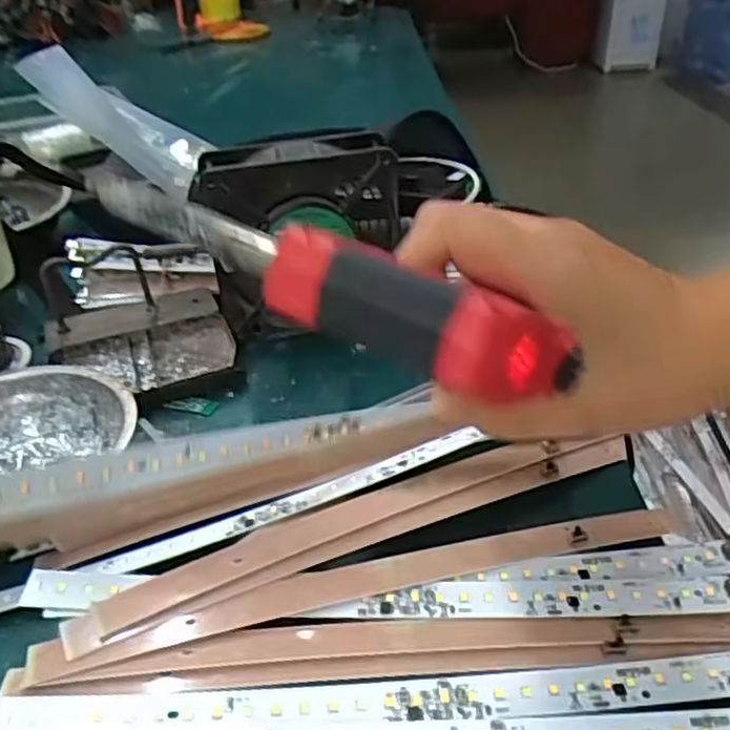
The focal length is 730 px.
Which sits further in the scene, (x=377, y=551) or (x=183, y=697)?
(x=377, y=551)

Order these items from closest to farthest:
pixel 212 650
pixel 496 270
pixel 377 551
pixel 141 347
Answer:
1. pixel 496 270
2. pixel 212 650
3. pixel 377 551
4. pixel 141 347

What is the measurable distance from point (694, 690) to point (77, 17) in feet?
5.47

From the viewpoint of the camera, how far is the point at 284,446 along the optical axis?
1.098ft

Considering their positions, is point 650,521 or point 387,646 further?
point 650,521

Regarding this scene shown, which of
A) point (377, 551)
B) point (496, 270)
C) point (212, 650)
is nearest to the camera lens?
point (496, 270)

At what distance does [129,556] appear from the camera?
13.18 inches

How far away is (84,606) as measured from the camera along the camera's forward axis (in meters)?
0.29

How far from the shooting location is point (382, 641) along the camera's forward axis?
281mm

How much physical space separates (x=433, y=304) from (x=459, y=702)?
0.495 ft

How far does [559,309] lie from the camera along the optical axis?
250mm

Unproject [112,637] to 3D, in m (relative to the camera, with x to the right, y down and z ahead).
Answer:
(-0.095, 0.102, 0.278)

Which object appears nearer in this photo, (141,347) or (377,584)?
(377,584)

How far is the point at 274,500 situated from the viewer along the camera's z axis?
34.6 cm

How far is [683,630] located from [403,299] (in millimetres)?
187

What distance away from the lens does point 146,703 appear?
0.848 feet

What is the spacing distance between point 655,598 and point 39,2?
1.61 meters

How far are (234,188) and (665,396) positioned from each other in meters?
0.28

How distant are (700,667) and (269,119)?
3.780 ft

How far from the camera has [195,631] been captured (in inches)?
11.07

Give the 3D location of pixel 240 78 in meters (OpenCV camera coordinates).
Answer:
(-0.210, -0.483, 1.245)

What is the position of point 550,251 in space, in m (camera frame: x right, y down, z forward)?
(0.064, -0.039, 0.251)

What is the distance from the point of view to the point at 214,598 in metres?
0.29
